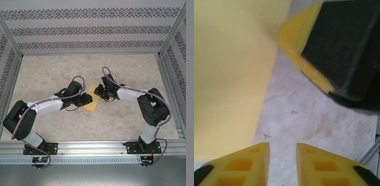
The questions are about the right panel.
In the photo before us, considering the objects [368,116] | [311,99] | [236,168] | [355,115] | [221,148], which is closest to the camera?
[236,168]

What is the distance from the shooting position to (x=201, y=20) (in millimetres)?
121

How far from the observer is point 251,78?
16.1cm

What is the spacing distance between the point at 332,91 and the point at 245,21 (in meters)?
0.106

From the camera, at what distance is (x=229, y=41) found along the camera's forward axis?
0.455ft

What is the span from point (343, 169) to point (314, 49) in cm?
6.0

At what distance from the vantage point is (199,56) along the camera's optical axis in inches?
4.82

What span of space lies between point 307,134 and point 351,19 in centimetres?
19.9

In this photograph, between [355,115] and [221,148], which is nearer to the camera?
[221,148]

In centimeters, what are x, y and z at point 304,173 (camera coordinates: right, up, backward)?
(0.8, -3.5, -6.6)

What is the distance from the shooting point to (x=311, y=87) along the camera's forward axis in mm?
239

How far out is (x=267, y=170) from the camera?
3.34 inches

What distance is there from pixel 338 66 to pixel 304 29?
0.028 m

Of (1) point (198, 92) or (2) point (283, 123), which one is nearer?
(1) point (198, 92)

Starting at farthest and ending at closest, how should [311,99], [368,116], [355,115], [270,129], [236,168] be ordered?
[368,116]
[355,115]
[311,99]
[270,129]
[236,168]

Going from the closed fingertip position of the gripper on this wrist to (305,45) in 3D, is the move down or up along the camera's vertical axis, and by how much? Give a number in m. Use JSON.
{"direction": "up", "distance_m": 0.061}

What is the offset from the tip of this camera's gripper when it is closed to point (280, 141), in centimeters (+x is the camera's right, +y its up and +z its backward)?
(-0.6, -3.0, -11.1)

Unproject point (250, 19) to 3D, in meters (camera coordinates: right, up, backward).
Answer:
(-0.037, 0.073, -0.151)

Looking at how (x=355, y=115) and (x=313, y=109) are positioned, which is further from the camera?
(x=355, y=115)

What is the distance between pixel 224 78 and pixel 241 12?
0.212 ft

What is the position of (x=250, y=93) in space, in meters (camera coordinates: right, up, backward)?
(-0.039, 0.000, -0.162)

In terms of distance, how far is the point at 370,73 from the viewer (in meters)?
0.081

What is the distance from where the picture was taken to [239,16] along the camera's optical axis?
142mm

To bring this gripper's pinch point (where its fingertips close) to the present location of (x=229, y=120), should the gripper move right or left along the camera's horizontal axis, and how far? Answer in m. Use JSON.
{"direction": "left", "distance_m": 0.055}

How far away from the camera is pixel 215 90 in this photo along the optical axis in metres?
0.135

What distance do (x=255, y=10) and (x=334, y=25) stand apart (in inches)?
4.08

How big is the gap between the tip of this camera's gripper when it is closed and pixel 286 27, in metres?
0.077
